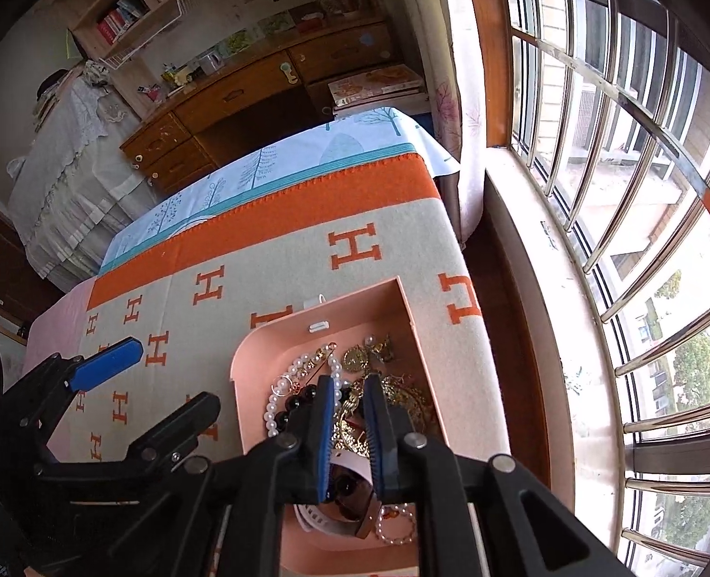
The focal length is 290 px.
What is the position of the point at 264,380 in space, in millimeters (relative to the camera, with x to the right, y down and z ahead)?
(-73, 73, 218)

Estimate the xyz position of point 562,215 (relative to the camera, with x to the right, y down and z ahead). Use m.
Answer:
(0.511, -0.189, 0.573)

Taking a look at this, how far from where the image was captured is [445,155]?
47.6cm

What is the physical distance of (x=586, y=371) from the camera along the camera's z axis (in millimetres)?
427

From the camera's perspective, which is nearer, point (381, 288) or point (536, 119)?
point (381, 288)

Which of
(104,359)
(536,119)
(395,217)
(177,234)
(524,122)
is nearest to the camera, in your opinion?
(104,359)

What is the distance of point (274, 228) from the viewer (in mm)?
315

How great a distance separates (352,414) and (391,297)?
8.3 centimetres

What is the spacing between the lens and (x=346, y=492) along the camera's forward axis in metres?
0.15

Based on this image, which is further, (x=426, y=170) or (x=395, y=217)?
(x=426, y=170)

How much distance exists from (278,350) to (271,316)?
1.69 inches

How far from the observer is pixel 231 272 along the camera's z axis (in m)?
0.30

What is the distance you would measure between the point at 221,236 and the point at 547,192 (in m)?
0.74

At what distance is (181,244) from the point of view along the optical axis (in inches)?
14.48

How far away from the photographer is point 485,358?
0.19 metres

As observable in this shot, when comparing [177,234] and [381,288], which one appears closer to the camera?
[381,288]

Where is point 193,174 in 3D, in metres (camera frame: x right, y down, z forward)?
(-0.716, -0.523, 1.091)

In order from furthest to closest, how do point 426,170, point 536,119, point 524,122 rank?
point 524,122 → point 536,119 → point 426,170

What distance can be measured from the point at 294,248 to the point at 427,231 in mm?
132

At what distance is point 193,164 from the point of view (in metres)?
1.05

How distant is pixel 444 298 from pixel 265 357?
0.15 m

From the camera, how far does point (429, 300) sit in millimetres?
222

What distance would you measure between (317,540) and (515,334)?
31.55 inches
